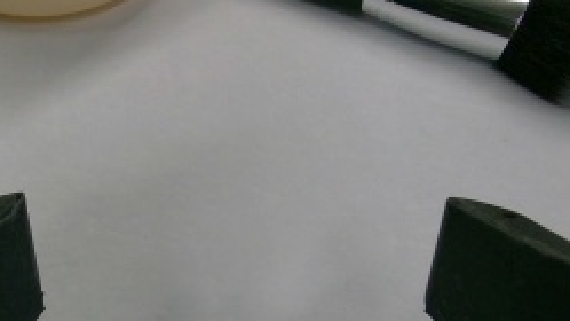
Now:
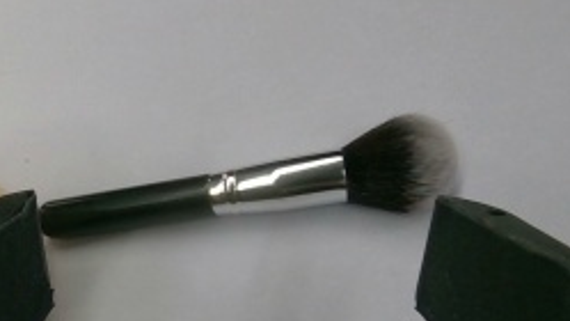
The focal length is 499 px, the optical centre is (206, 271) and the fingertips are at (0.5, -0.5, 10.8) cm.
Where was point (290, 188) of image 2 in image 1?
[452, 9]
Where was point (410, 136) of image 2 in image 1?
out of view
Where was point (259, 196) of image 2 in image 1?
[417, 4]
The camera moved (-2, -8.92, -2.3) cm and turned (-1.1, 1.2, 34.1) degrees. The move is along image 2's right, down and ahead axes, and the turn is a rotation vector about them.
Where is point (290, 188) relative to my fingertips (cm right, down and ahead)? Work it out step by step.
Same point in image 1: (452, 9)
Lens distortion: small
Corrected for the turn = (452, 9) rotated by (1.1, -1.2, -34.1) degrees = (250, -92)
Disparity in y = -92 - 188 = -280 px
Pixels from centre = -92 - 271 = -363 px
Depth = (focal length × move down - pixels from centre × move ahead) / disparity = (499 × (-8.92) - (-363) × (-2.3)) / (-280) = (-4451.08 - 834.9) / (-280) = -5285.98 / (-280) = 18.9 cm
Right of the camera = (x - centre x) × depth / focal length = (290 - 206) × 18.9 / 499 = 3.2 cm
Down from the camera = (y - centre y) × depth / focal length = (188 - 271) × 18.9 / 499 = -3.1 cm
From the fingertips = (right, down, depth) - fingertips = (3.2, -3.1, 18.9) - (0.5, -0.5, 10.8) = (2.7, -2.6, 8.1) cm
Between the fingers? no
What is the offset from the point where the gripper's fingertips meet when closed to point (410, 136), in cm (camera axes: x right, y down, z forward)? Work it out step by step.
Same point in image 1: out of view, so can't triangulate
Estimated depth ≈ 17.0 cm
Right of the camera = (x - centre x) × depth / focal length = (410 - 206) × 17.0 / 499 = 6.9 cm
Down from the camera = (y - centre y) × depth / focal length = (136 - 271) × 17.0 / 499 = -4.6 cm
From the fingertips = (right, down, depth) - fingertips = (6.9, -4.6, 17.0) - (0.5, -0.5, 10.8) = (6.4, -4.1, 6.2) cm
Between the fingers? no
